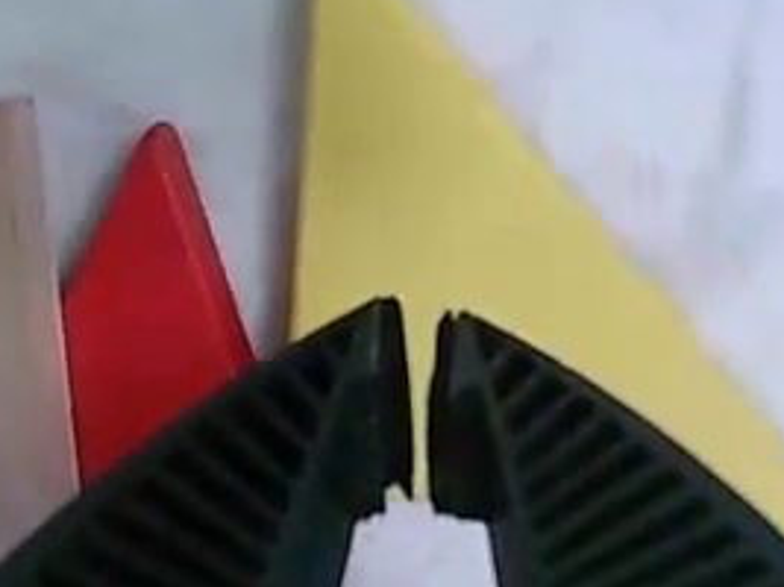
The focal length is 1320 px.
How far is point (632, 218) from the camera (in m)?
0.162
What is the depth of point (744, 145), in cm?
16.0
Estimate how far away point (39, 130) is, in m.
0.165
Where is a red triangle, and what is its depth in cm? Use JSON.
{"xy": [151, 318], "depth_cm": 15.8}
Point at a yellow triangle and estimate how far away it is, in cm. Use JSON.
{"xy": [433, 209], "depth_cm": 15.4}
